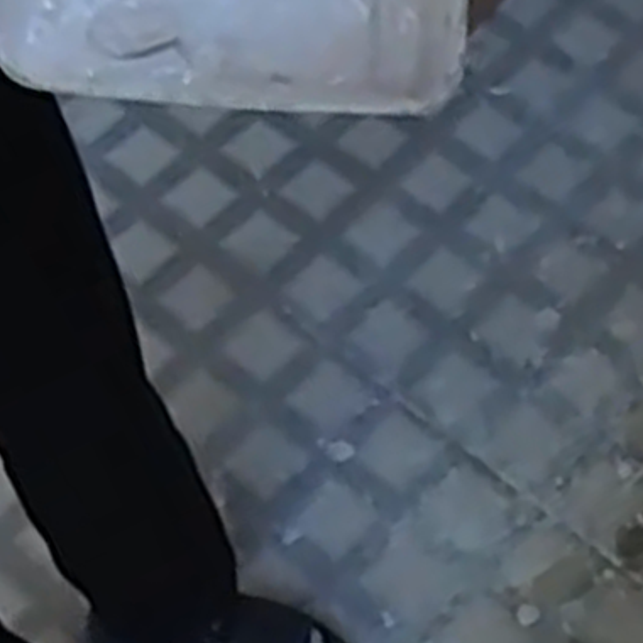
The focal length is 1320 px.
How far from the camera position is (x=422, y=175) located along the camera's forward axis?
1590mm

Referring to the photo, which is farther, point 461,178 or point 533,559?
point 461,178

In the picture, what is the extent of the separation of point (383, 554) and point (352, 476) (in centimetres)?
9.2

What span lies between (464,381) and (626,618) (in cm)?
31.0

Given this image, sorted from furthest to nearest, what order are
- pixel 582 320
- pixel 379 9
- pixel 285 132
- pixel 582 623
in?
pixel 285 132, pixel 582 320, pixel 582 623, pixel 379 9

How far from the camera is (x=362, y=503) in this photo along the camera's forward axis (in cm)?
137.4

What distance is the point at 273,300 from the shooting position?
1.51 metres

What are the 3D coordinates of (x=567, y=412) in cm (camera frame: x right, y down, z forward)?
(26.6, 9.8, 140.7)

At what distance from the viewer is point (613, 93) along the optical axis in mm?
1619

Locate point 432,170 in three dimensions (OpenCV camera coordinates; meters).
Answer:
(0.135, -0.183, 1.593)

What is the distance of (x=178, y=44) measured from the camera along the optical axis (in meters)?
0.50

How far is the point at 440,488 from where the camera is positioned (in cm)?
137.9

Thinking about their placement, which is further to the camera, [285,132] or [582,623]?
[285,132]

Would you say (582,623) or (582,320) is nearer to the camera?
(582,623)

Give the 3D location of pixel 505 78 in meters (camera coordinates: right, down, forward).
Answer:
(0.229, -0.303, 1.638)

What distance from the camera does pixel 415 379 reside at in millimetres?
1445

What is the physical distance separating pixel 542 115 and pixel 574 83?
7.2cm

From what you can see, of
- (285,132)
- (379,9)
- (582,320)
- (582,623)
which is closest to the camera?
(379,9)

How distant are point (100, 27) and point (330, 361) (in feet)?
3.26

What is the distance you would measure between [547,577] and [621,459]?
15.4 cm

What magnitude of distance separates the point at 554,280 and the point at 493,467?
0.808 feet

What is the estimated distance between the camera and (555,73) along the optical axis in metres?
1.64

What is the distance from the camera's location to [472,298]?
1.50m
